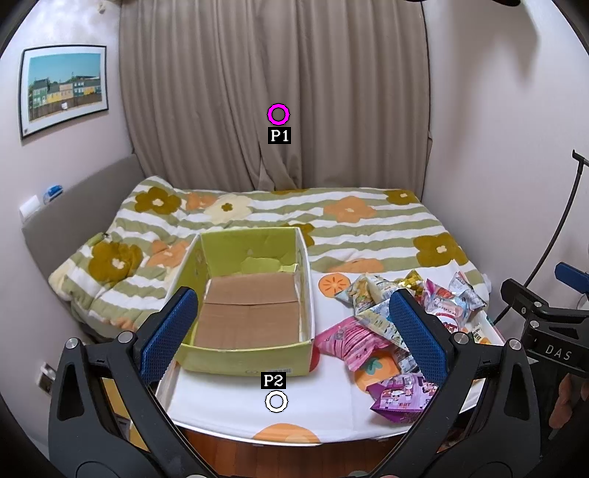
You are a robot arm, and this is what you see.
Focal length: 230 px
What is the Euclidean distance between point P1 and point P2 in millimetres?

1422

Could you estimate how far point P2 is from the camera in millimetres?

295

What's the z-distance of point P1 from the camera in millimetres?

1310

